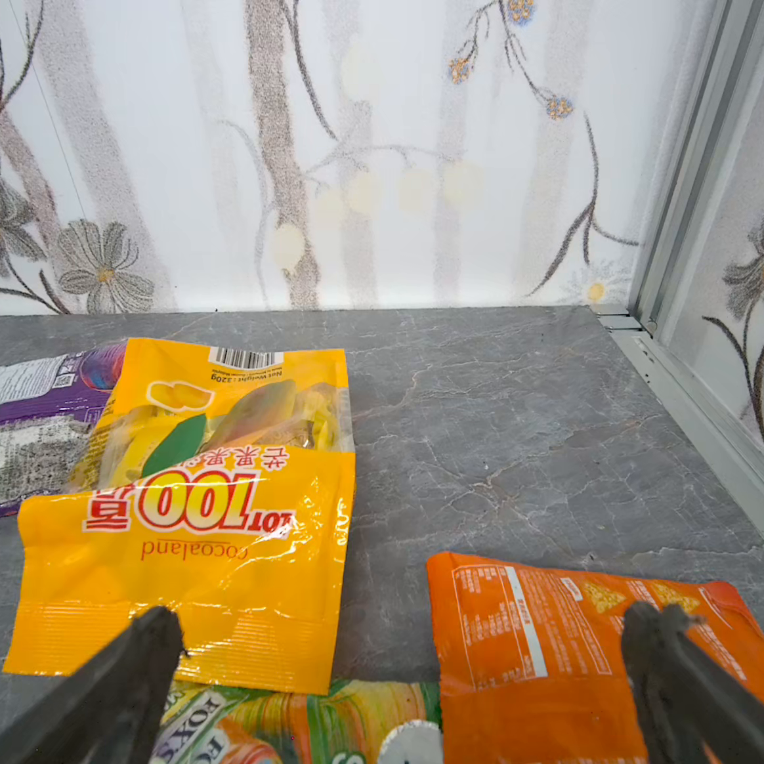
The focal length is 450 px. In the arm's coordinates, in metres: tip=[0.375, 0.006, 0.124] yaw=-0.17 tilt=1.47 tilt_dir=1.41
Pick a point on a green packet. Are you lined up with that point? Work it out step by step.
Green packet: at (355, 736)
Going straight down, the gripper lands: below the image
Offset right in the image ≈ -0.016 m
Offset up in the image ≈ 0.018 m
Image right, in the arm's axes = (cos(yaw), sin(yaw)) = (cos(-0.17), sin(-0.17)) = (0.986, -0.169)
Image up, in the arm's axes = (-sin(yaw), cos(yaw)) = (0.169, 0.986)
Move = offset right * image right + offset up * image up = -0.016 * (0.986, -0.169) + 0.018 * (0.169, 0.986) = (-0.013, 0.020) m
Target = tip + move = (0.375, 0.006) + (-0.013, 0.020) = (0.362, 0.026) m
Distance to move = sqrt((-0.013)^2 + 0.020^2) = 0.024 m
Lined up (within 0.02 m)? 0.024 >= 0.02, so no
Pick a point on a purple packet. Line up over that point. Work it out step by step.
Purple packet: at (0, 449)
Going straight down, the gripper lands: below the image
Offset right in the image ≈ -0.240 m
Offset up in the image ≈ 0.155 m
Image right, in the arm's axes = (cos(yaw), sin(yaw)) = (cos(-0.17), sin(-0.17)) = (0.986, -0.169)
Image up, in the arm's axes = (-sin(yaw), cos(yaw)) = (0.169, 0.986)
Move = offset right * image right + offset up * image up = -0.240 * (0.986, -0.169) + 0.155 * (0.169, 0.986) = (-0.210, 0.193) m
Target = tip + move = (0.375, 0.006) + (-0.210, 0.193) = (0.165, 0.199) m
Distance to move = sqrt((-0.210)^2 + 0.193^2) = 0.285 m
Lined up before moving (within 0.02 m)? 0.285 >= 0.02, so no
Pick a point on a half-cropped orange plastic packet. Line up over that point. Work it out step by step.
Half-cropped orange plastic packet: at (206, 529)
Going straight down, the gripper lands: below the image
Offset right in the image ≈ -0.080 m
Offset up in the image ≈ 0.075 m
Image right, in the arm's axes = (cos(yaw), sin(yaw)) = (cos(-0.17), sin(-0.17)) = (0.986, -0.169)
Image up, in the arm's axes = (-sin(yaw), cos(yaw)) = (0.169, 0.986)
Move = offset right * image right + offset up * image up = -0.080 * (0.986, -0.169) + 0.075 * (0.169, 0.986) = (-0.066, 0.087) m
Target = tip + move = (0.375, 0.006) + (-0.066, 0.087) = (0.309, 0.093) m
Distance to move = sqrt((-0.066)^2 + 0.087^2) = 0.109 m
Lined up before moving (within 0.02 m)? 0.109 >= 0.02, so no
